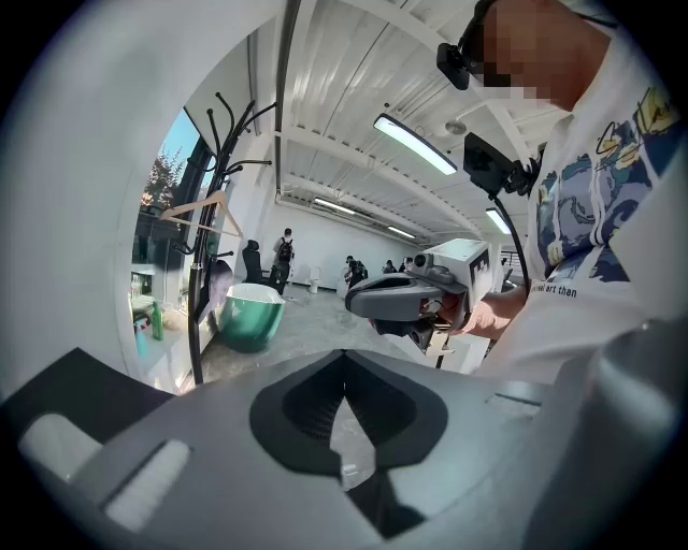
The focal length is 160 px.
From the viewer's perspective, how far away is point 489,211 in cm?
209.4

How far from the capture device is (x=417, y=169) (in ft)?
7.412

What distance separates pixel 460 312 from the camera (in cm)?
16.5

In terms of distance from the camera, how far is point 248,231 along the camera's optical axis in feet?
8.562

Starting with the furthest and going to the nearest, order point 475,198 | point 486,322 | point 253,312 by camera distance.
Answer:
point 475,198 > point 253,312 > point 486,322

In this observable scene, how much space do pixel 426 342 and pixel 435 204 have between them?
3522mm

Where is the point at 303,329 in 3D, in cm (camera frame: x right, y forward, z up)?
(-60.6, 231.7, -88.6)

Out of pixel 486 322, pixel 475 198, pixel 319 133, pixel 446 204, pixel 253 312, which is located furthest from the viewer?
pixel 446 204

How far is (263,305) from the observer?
122.1 centimetres

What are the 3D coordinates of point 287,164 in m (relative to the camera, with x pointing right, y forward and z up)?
(-1.191, 2.973, 2.228)

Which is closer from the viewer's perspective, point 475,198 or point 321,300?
point 475,198

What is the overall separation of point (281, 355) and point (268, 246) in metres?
3.417

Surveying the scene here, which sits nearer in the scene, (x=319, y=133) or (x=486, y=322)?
(x=486, y=322)

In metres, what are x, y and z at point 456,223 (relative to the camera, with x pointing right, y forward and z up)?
(2.943, 3.689, 1.220)

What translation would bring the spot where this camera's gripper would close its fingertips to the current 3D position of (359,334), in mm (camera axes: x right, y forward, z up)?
(248, 2468, -1015)

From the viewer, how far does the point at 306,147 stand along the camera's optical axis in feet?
7.591

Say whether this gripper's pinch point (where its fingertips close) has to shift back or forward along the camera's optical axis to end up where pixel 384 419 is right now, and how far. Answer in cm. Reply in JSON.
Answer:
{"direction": "back", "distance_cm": 4.9}

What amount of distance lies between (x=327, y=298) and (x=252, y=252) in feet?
8.034

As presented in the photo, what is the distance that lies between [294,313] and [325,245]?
7.983 feet

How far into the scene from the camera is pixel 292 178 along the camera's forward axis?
11.374 feet

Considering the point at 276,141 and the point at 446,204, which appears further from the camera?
the point at 446,204

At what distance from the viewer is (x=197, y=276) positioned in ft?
1.648

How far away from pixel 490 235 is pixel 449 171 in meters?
3.305

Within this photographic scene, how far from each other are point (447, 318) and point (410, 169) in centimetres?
292.2

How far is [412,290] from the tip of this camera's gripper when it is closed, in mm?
93

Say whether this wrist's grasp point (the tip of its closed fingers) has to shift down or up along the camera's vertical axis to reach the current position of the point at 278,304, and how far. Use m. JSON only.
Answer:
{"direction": "down", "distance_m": 0.245}

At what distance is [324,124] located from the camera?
5.729 feet
